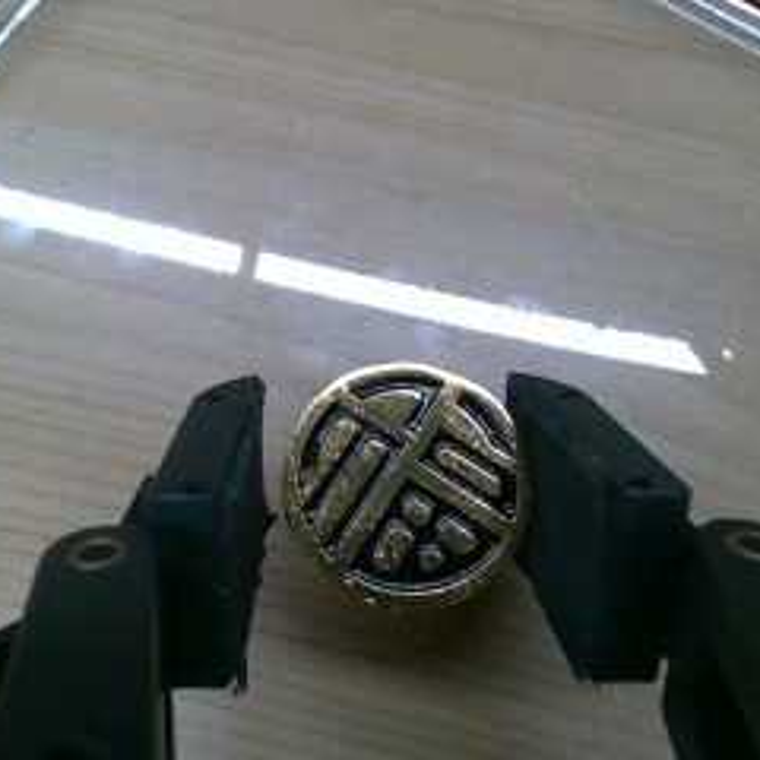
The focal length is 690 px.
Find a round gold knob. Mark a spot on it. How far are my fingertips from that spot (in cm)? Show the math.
Where the fingertips would meet: pixel (379, 419), depth ≈ 11.2 cm
Round gold knob: pixel (406, 501), depth ≈ 8.3 cm
Forward = object depth − fingertip depth = 8.3 − 11.2 = -2.9 cm
Right of the fingertips ≈ 0.1 cm
Down from the fingertips ≈ 0.8 cm
Distance = √(forward² + right² + down²) = √((-2.9)² + 0.1² + 0.8²) = 3.0 cm
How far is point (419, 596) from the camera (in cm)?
8.2
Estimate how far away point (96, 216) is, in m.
0.133
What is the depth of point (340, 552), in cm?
8.2
